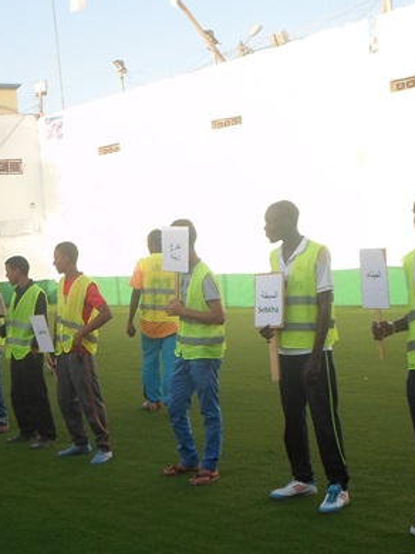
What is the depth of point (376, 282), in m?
4.490
